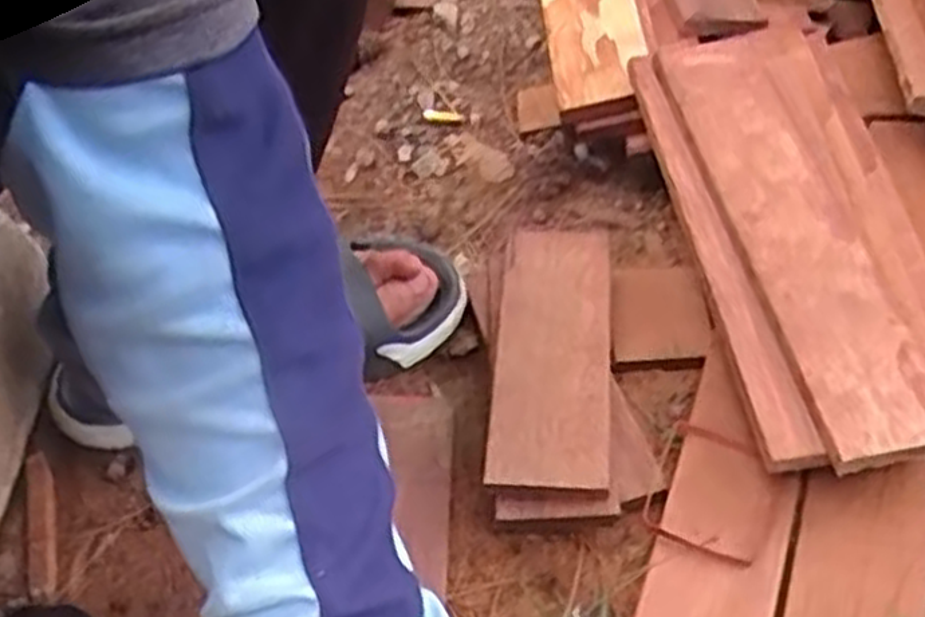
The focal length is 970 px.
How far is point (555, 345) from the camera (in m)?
0.546
